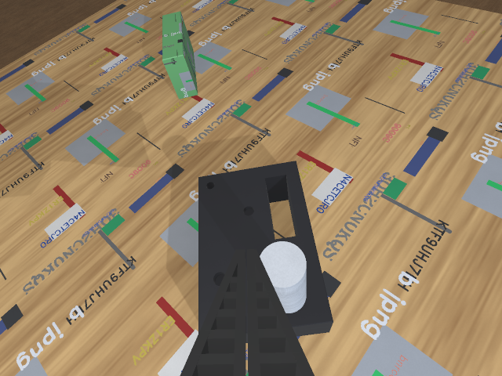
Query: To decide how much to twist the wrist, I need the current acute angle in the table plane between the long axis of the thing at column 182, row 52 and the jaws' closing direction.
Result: 82 degrees.
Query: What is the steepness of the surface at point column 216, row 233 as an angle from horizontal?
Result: 0 degrees.
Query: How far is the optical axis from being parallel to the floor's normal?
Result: 35 degrees.
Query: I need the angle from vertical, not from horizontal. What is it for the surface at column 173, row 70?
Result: 0 degrees.
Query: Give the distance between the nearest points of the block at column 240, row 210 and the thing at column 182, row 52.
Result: 0.152 m.
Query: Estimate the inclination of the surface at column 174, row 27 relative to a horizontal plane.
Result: 0 degrees.
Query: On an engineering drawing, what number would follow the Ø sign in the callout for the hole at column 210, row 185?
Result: 0.007 m.
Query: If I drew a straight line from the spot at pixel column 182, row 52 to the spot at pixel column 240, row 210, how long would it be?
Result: 0.201 m.
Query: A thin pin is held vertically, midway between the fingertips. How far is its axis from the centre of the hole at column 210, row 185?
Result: 0.101 m.
